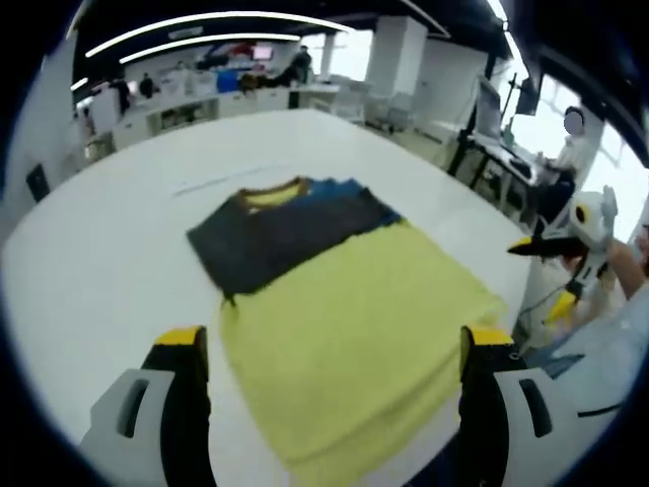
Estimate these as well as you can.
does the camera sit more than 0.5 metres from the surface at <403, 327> Nope.
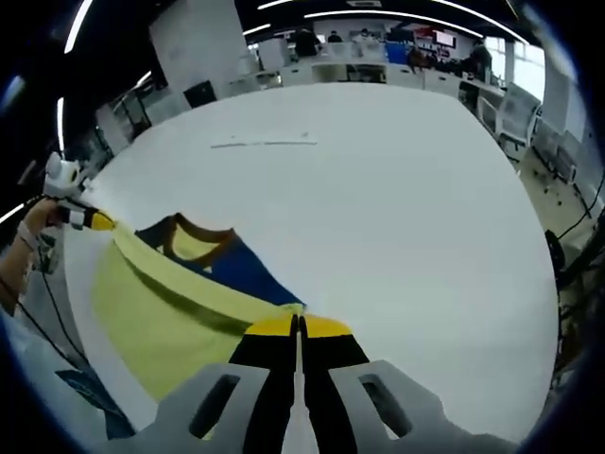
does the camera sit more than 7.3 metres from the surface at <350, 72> Nope.
